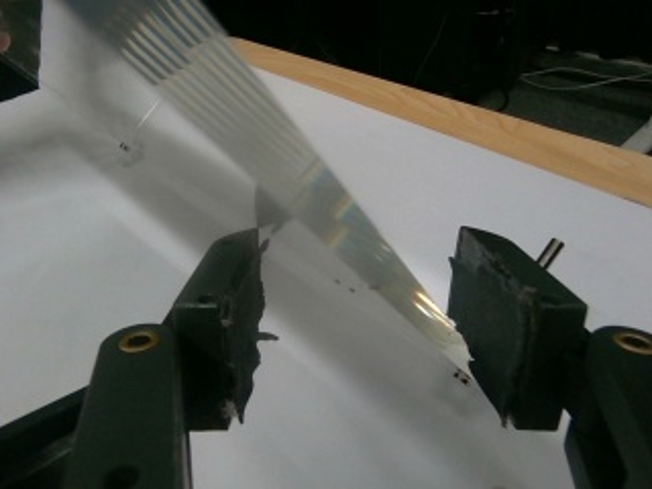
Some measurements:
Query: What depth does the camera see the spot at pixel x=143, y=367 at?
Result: Around 6.3 cm.
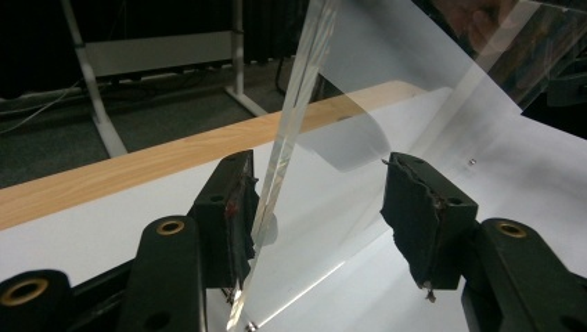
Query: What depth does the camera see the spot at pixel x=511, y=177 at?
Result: Around 35.6 cm.
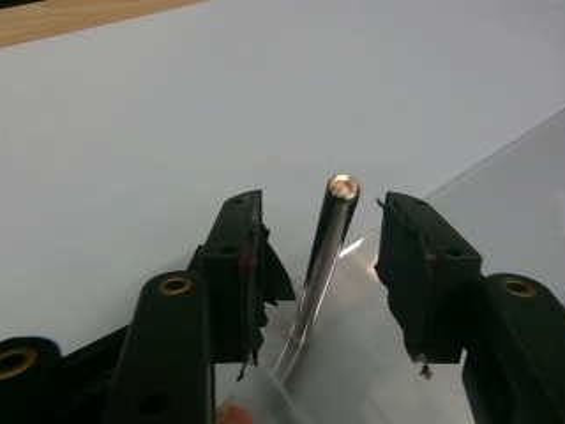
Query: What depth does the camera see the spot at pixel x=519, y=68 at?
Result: Around 24.4 cm.
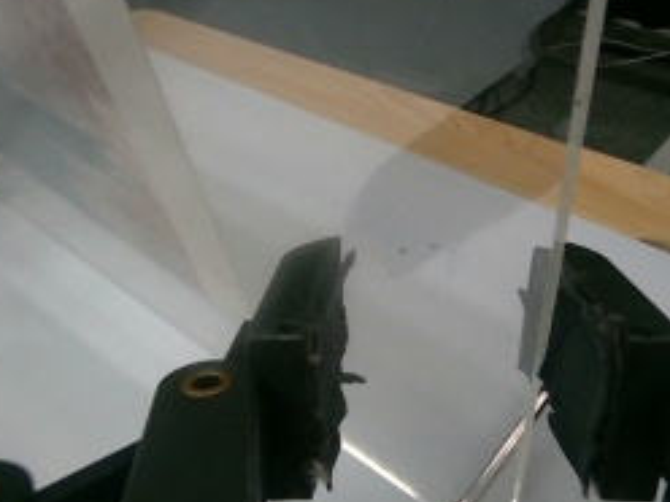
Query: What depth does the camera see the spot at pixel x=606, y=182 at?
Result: Around 33.5 cm.
